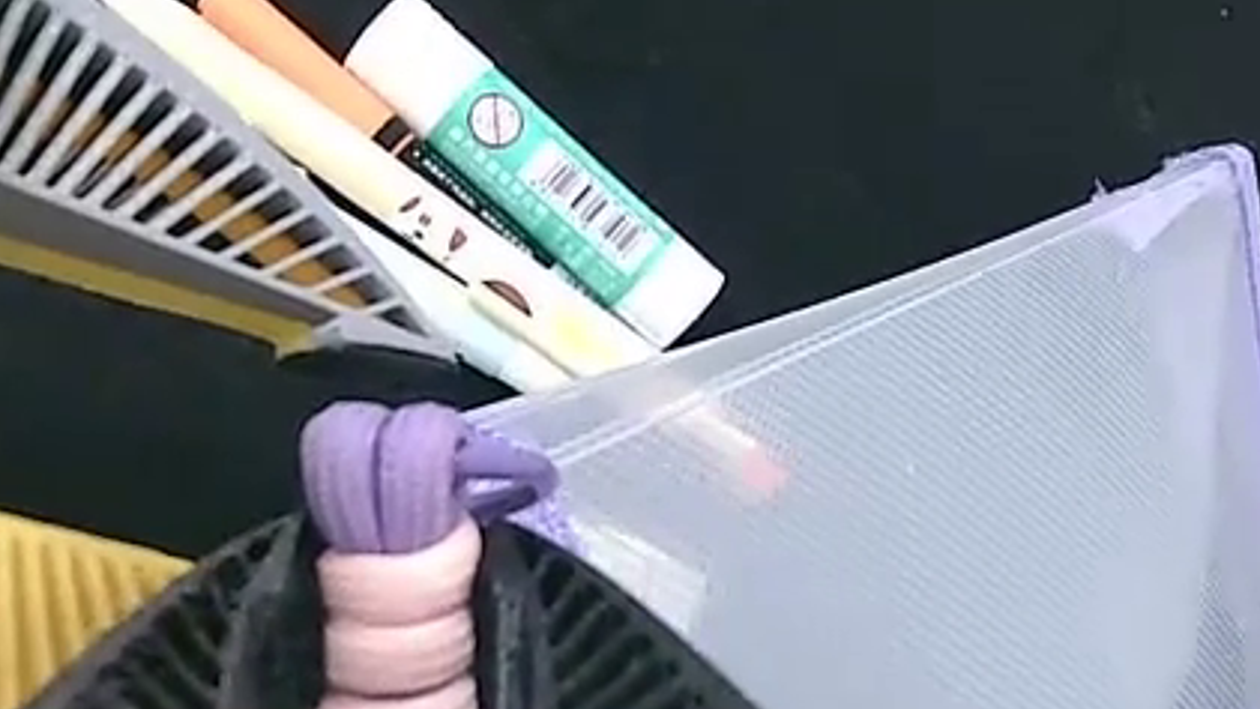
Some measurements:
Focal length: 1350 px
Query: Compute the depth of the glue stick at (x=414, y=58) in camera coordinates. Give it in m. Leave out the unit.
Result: 0.248
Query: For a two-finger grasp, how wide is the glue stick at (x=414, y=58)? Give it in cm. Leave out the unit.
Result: 1.9
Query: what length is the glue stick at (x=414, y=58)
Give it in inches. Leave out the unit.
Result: 3.2
